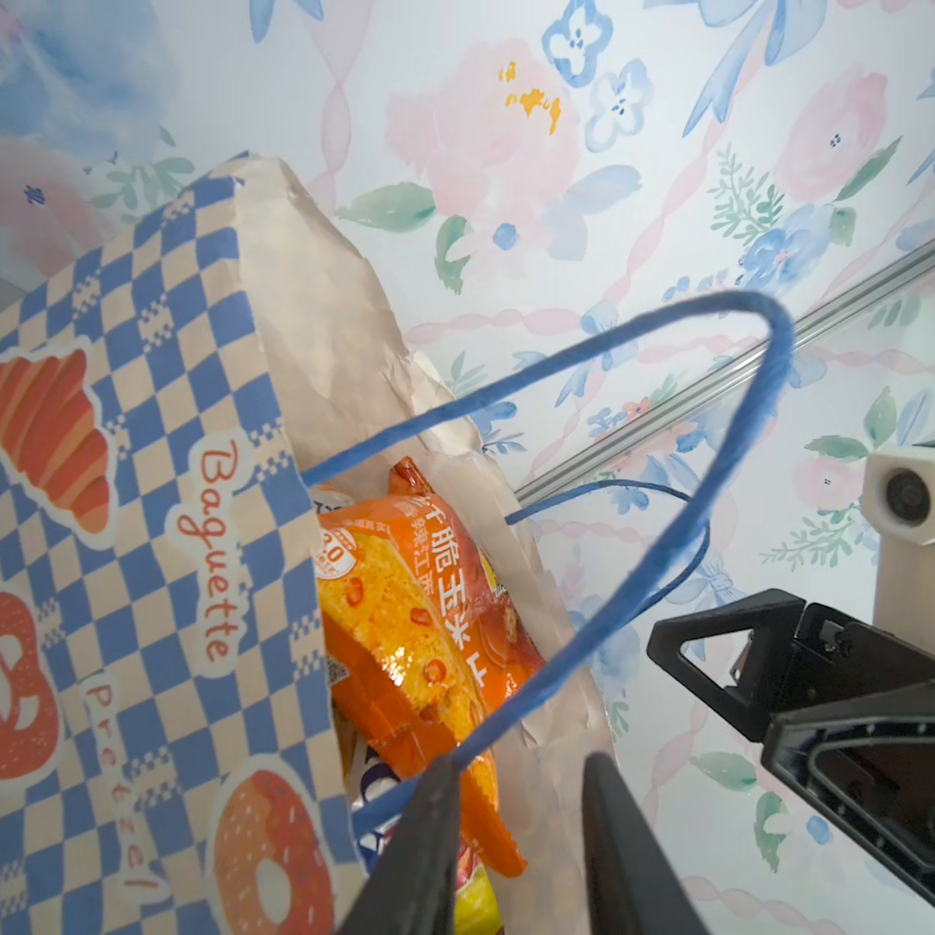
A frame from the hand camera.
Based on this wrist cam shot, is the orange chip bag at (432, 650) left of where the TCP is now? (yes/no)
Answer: yes
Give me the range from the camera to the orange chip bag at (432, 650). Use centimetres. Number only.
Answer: 17.0
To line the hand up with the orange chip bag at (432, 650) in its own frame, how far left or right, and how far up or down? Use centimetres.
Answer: left: 2.9, down: 3.5
